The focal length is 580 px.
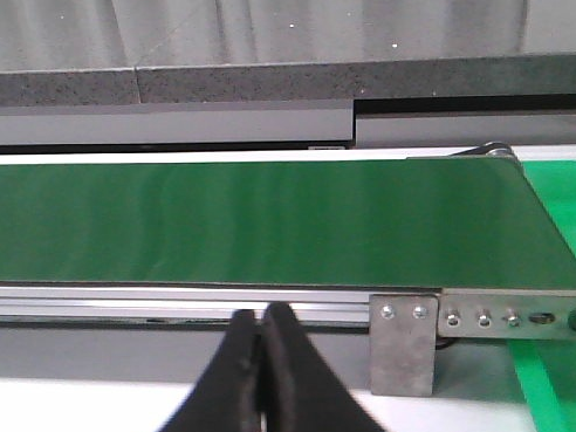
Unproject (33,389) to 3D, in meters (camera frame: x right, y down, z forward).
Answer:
(-0.151, 0.103, 0.342)

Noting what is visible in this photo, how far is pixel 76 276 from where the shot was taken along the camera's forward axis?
31.5 centimetres

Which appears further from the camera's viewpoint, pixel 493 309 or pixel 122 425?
pixel 122 425

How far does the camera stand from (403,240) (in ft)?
1.097

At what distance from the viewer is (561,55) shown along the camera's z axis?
53.8cm

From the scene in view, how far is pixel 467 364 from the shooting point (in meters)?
0.350

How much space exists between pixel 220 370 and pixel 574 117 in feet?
1.921

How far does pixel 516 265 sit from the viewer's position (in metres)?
0.312

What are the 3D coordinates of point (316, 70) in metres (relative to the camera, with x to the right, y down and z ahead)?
(0.028, -0.142, 0.560)

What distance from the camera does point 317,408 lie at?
78 mm

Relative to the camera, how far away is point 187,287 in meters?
0.306

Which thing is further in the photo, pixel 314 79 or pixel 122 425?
pixel 314 79

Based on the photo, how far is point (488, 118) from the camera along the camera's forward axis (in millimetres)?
588

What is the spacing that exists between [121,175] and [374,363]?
0.225 meters

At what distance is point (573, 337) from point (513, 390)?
53mm

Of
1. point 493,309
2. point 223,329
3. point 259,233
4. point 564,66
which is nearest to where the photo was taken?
point 493,309

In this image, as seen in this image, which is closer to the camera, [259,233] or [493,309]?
[493,309]

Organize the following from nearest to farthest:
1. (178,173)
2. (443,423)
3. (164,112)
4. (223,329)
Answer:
(443,423)
(223,329)
(178,173)
(164,112)

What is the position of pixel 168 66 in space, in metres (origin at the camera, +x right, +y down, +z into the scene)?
(-0.121, -0.152, 0.573)

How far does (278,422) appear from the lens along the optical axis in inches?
3.24

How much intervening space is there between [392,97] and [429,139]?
0.067 meters

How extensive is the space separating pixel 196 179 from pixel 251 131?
0.706 feet

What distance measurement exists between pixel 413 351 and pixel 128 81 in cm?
40.7
